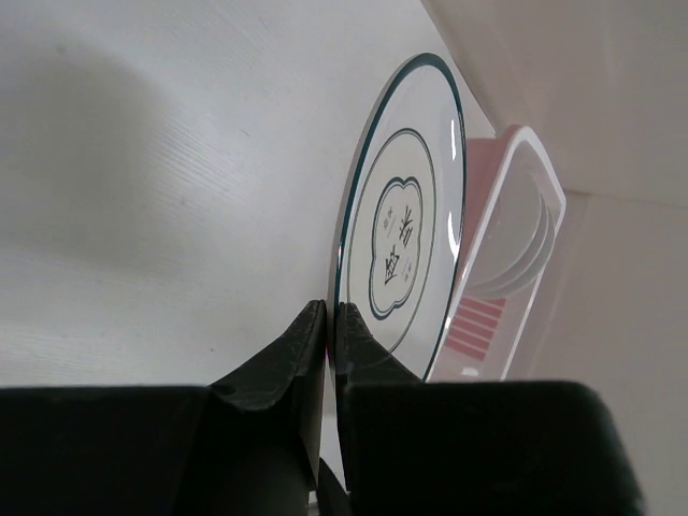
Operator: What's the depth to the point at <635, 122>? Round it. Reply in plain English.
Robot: It's about 61 centimetres away.
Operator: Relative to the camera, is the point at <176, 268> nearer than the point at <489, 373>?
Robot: yes
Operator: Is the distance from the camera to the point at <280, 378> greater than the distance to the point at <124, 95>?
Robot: no
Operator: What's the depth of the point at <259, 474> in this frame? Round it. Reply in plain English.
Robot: That's 6 centimetres.
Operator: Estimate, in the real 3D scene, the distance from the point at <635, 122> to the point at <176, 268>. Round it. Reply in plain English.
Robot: Estimated: 65 centimetres.
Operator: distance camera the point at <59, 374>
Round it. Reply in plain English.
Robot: Maybe 32 centimetres.
